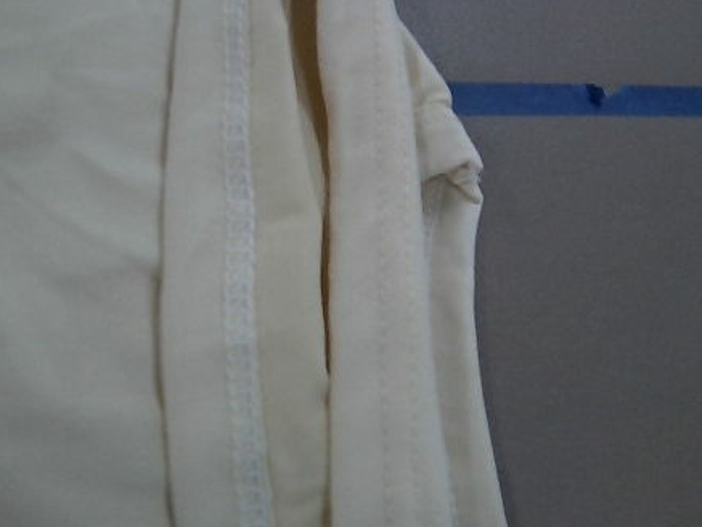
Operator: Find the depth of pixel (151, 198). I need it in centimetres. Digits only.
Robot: 16.9
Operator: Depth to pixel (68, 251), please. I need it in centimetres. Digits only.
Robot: 16.2
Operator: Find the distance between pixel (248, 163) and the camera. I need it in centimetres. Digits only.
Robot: 17.6
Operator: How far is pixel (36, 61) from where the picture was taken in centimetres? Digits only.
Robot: 17.1
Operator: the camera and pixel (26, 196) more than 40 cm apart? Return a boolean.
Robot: false
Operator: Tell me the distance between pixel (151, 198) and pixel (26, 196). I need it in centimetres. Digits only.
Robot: 2.7
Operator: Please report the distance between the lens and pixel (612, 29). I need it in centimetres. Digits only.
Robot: 22.2
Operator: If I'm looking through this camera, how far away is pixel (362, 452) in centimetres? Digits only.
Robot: 16.1
